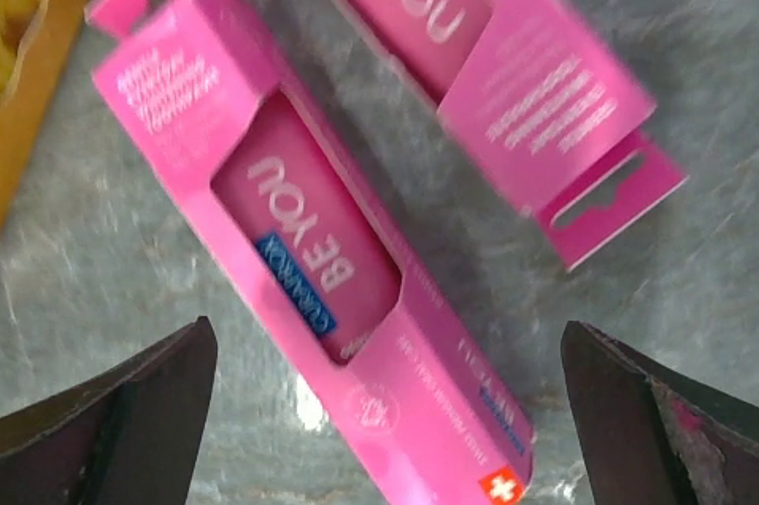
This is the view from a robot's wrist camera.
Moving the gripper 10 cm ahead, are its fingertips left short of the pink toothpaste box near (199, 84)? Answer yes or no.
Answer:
No
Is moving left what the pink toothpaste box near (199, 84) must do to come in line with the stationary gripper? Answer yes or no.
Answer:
No
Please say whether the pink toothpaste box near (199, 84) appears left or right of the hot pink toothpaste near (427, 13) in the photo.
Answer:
Left
